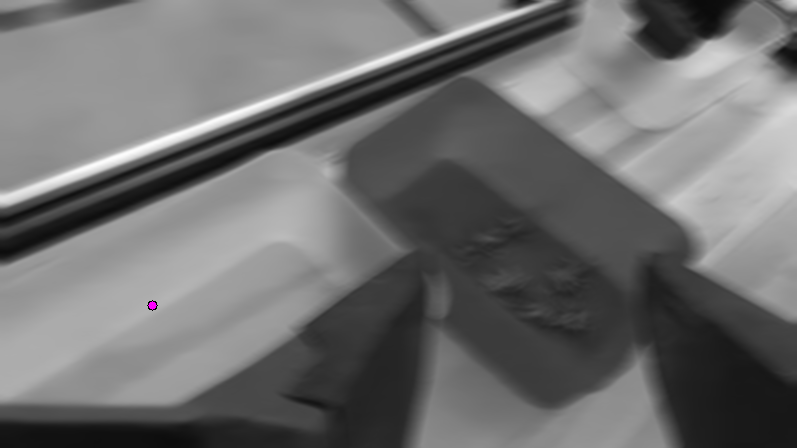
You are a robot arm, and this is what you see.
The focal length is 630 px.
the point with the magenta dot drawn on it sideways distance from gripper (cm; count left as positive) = 18.2
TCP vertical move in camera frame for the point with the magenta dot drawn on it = down
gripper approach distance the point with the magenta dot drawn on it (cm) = 18.2
